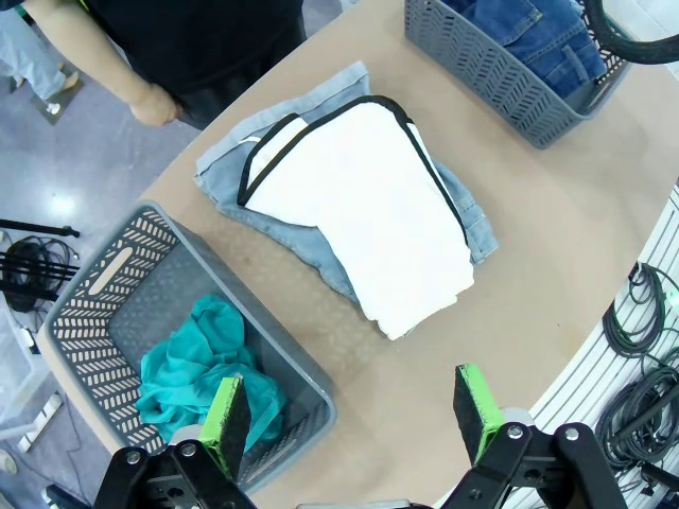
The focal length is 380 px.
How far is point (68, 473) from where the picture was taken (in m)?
1.279

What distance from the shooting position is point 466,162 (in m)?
0.487

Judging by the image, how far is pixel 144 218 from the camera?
0.391m

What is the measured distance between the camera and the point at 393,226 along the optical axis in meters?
0.424

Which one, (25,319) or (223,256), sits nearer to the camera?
(223,256)

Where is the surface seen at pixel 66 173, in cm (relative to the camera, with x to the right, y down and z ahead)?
(-131.3, -40.1, 149.8)

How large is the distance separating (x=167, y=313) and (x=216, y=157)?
0.218 metres

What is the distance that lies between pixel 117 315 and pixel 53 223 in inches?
56.96

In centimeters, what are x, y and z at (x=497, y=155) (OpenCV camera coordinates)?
(21.9, -13.9, 48.6)

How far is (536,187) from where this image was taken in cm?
47.7

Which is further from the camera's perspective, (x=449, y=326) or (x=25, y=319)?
(x=25, y=319)

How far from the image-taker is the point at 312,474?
446mm

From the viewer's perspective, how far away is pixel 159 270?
488mm

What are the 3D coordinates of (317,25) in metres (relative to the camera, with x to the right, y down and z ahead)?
(-0.091, -1.036, 1.511)

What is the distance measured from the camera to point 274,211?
0.460 m

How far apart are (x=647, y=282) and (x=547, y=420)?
13.23 inches

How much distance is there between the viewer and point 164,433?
38.5 centimetres

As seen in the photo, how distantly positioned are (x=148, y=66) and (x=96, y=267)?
0.391 metres

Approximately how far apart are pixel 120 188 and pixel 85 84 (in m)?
0.740

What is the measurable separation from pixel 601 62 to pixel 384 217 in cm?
38.1

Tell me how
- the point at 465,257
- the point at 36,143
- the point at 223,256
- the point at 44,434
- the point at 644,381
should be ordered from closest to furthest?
the point at 465,257 < the point at 223,256 < the point at 644,381 < the point at 44,434 < the point at 36,143

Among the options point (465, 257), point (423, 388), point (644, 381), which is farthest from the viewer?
point (644, 381)
